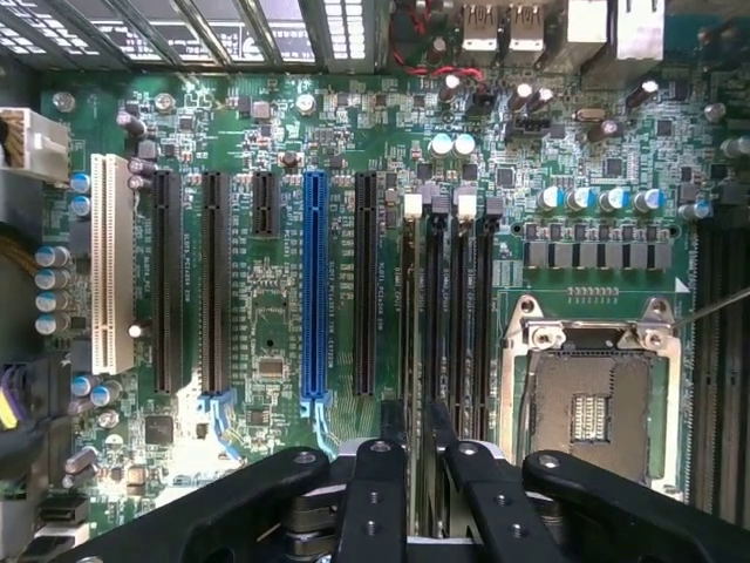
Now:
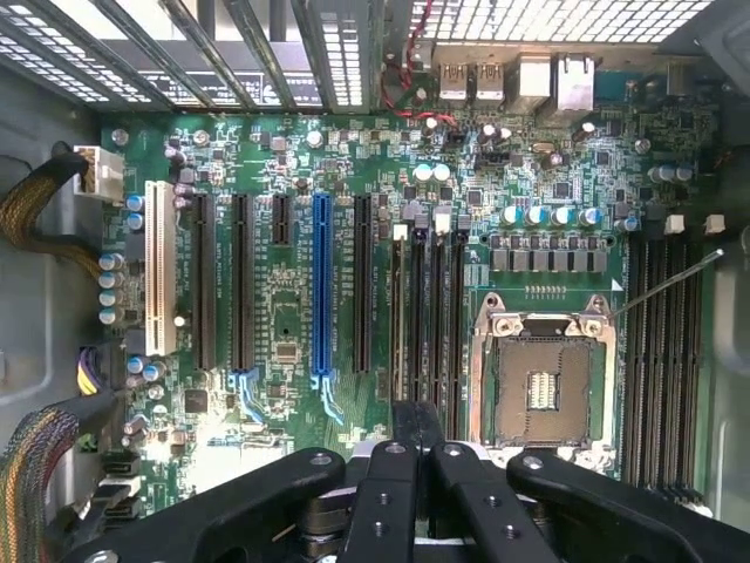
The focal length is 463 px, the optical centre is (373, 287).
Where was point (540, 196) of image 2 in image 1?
[587, 175]
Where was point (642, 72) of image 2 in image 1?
[720, 15]
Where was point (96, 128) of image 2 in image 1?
[34, 90]
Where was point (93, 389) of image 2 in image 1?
[13, 422]
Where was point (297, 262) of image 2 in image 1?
[284, 257]
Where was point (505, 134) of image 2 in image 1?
[545, 95]
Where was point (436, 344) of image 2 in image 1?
[457, 359]
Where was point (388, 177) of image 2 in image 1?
[397, 152]
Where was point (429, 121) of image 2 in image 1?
[449, 79]
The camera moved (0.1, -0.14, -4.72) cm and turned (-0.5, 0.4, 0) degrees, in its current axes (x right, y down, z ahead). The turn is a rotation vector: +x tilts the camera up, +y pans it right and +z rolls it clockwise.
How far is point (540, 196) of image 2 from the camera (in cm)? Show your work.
Same point in image 1: (587, 175)
Lens distortion: small
Corrected for the turn = (587, 175) rotated by (0.5, -0.4, 0) degrees = (584, 171)
Disparity in x = 584 - 540 = 44 px
Pixels from centre = 584 - 373 = 211 px
Depth = (focal length * move right - pixels from centre * move ahead) / disparity = (463 * 0.1 - 211 * (-4.72)) / 44 = (46.3 - (-995.92)) / 44 = 1042.22 / 44 = 23.7 cm
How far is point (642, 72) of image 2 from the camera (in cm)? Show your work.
Same point in image 1: (720, 15)
Lens distortion: small
Corrected for the turn = (720, 15) rotated by (0.5, -0.4, 0) degrees = (717, 11)
Disparity in x = 717 - 642 = 75 px
Pixels from centre = 717 - 373 = 344 px
Depth = (focal length * move right - pixels from centre * move ahead) / disparity = (463 * 0.1 - 344 * (-4.72)) / 75 = (46.3 - (-1623.68)) / 75 = 1669.98 / 75 = 22.3 cm
